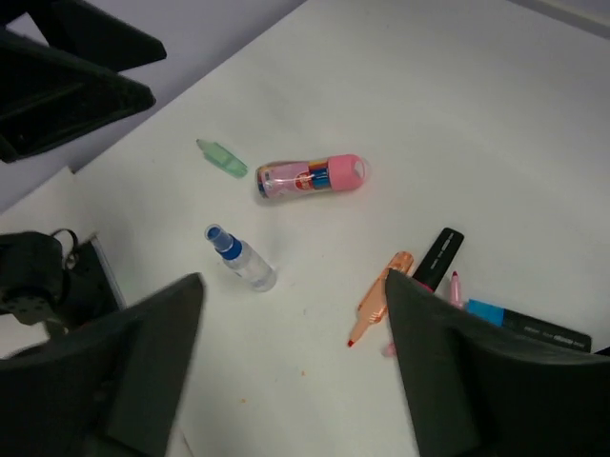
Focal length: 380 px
Input: I need to know: is the surface at (342, 226) nearer the camera than the surface at (378, 327) is?
(A) Yes (B) No
Output: B
Input: Which is closer to where the photo was taken from, the surface at (567, 356) or the surface at (276, 356)?
(A) the surface at (276, 356) (B) the surface at (567, 356)
Output: B
Input: Is the surface at (94, 82) more remote from the camera than the surface at (293, 365)?
(A) No (B) Yes
Output: A
Input: Give me the range from the camera to the surface at (563, 62).
(A) 468 mm (B) 44 mm (C) 213 mm (D) 97 mm
Output: A
Input: What's the distance between the surface at (94, 82) and the surface at (378, 327)?
(A) 1547 mm (B) 147 mm (C) 706 mm (D) 322 mm
Output: D
